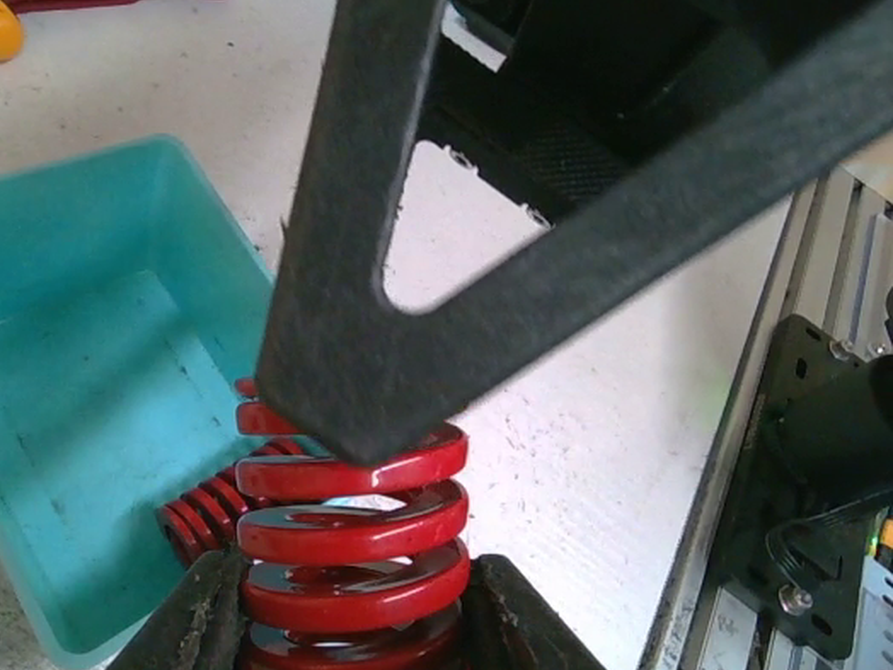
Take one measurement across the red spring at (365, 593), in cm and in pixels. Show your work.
Actual size: about 2.8 cm
Endpoints: (243, 595), (461, 592)
Size in the image = sqrt((461 - 243)^2 + (595 - 592)^2) = 218 px
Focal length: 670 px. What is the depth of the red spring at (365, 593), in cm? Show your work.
Depth = focal length * actual size / size in the image = 670 * 2.8 / 218 = 8.6 cm
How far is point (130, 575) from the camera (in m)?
0.230
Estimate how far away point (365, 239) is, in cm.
6.8
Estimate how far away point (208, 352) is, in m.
0.277
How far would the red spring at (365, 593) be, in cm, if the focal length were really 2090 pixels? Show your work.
Depth = focal length * actual size / size in the image = 2090 * 2.8 / 218 = 26.8 cm
